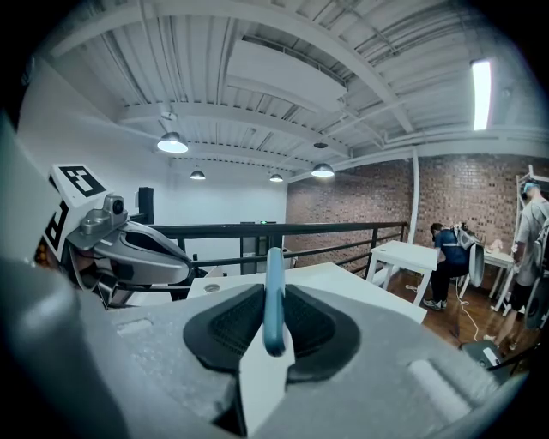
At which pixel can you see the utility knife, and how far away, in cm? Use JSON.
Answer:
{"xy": [274, 267], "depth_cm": 11.6}

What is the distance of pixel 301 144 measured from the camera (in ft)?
10.406

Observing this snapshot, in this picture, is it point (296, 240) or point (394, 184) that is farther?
point (296, 240)

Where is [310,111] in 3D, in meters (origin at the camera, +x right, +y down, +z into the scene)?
(0.526, -1.625, 1.531)

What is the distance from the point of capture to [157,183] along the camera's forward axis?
299.8 cm

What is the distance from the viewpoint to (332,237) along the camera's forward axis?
3.753 metres

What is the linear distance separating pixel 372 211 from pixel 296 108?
2750mm

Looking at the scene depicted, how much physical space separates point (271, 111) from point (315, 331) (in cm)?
281.4

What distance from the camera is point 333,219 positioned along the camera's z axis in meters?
3.785

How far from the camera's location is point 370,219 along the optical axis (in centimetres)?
273.5

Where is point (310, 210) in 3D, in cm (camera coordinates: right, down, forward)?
(130.3, -41.9, 472.5)

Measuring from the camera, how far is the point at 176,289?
626 millimetres

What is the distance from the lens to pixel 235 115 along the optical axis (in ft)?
5.979

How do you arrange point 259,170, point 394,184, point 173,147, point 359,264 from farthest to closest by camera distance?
point 259,170 > point 359,264 > point 394,184 > point 173,147

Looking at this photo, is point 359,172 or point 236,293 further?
point 359,172

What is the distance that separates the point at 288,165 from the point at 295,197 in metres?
1.676

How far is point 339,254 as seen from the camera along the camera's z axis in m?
3.502

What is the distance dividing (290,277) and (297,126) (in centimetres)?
284.4
